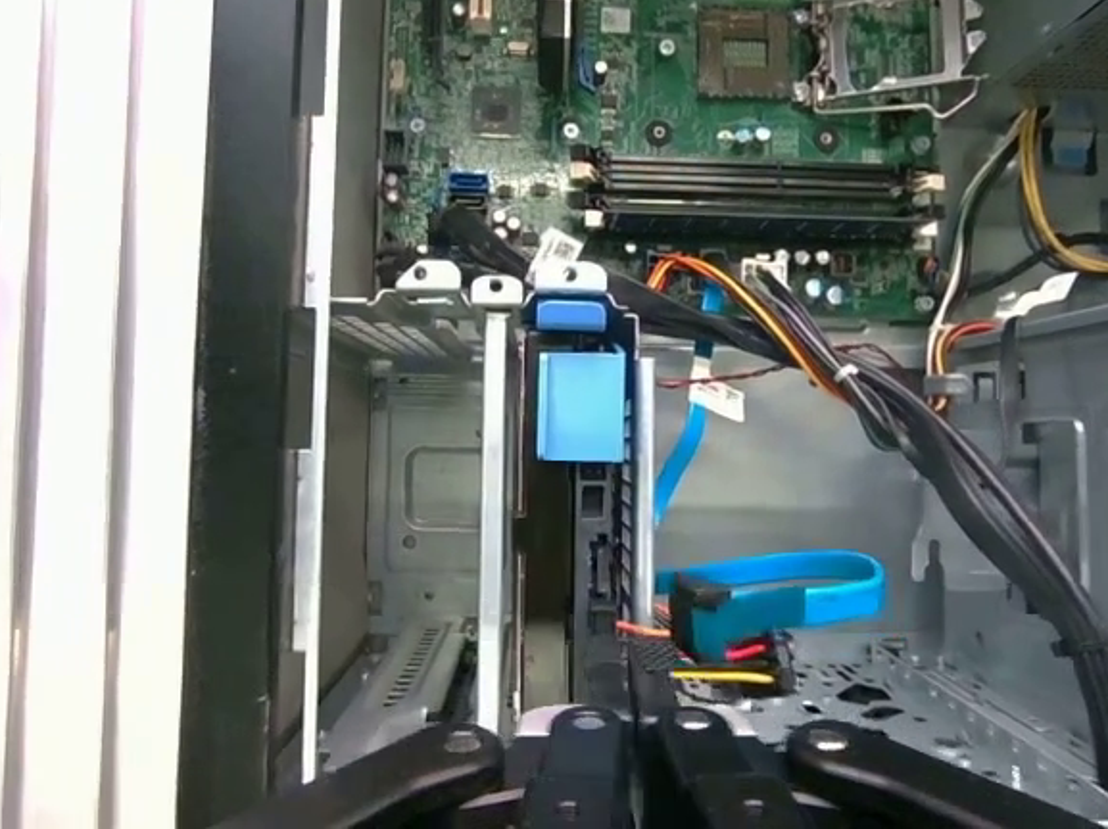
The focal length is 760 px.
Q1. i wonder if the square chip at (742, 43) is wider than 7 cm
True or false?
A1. False

